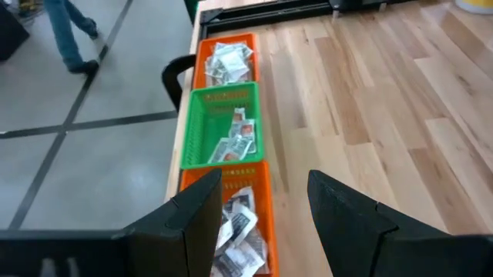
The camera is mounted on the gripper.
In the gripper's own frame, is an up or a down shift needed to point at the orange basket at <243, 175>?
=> Move down.
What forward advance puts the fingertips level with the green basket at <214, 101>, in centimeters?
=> Something like 32.8cm.
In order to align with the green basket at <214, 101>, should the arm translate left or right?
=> Left for the green basket at <214, 101>.
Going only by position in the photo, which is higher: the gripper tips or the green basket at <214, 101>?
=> In the photo, the green basket at <214, 101> appears higher than the gripper tips.
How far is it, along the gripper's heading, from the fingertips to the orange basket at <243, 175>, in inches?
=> Roughly 8.0in.
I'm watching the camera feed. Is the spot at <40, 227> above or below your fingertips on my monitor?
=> In the image, the spot at <40, 227> is below the fingertips.
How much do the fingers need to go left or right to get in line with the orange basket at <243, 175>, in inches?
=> Looks like 0.7in left.
